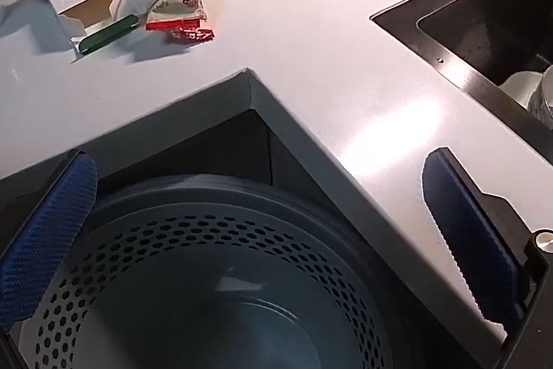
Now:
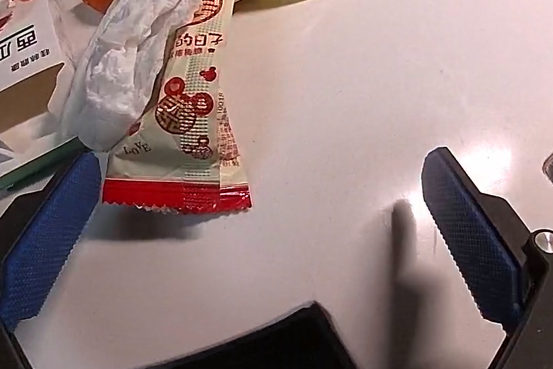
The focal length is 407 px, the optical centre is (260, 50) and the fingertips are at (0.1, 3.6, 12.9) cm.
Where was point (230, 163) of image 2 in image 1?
[203, 19]
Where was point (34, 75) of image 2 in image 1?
out of view
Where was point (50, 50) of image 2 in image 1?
out of view
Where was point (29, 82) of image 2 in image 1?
out of view
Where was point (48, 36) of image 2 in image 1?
out of view
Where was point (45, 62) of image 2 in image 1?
out of view
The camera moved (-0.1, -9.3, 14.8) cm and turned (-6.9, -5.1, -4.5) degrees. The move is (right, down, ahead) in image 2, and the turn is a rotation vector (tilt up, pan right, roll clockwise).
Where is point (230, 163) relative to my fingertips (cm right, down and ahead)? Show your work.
In image 1: (203, 19)
Lens distortion: small
Without the rotation = (203, 19) rotated by (6.9, 5.1, 4.5) degrees = (243, -34)
Parallax in y = -34 − 163 = -197 px
Pixels from centre = -34 − 50 = -84 px
Depth = (focal length × move down − pixels from centre × move ahead) ÷ parallax = (407 × (-9.3) − (-84) × 14.8) ÷ (-197) = (-3785.1 − (-1243.2)) ÷ (-197) = -2541.9 ÷ (-197) = 12.9 cm
Right of the camera = (x − centre x) × depth ÷ focal length = (230 − 260) × 12.9 ÷ 407 = -1.0 cm
Down from the camera = (y − centre y) × depth ÷ focal length = (163 − 50) × 12.9 ÷ 407 = 3.6 cm
Offset = (right, down, depth) − fingertips = (-1.0, 3.6, 12.9) − (0.1, 3.6, 12.9) = (-1.1, 0.0, 0.0) cm
Between the fingers? yes
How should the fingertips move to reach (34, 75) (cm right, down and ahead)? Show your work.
In image 1: out of view, so can't triangulate
Depth ≈ 13.4 cm
Right of the camera ≈ -8.4 cm
Down from the camera ≈ 0.9 cm
Offset = (right, down, depth) − fingertips = (-8.4, 0.9, 13.4) − (0.1, 3.6, 12.9) = (-8.5, -2.7, 0.5) cm
Between the fingers? no
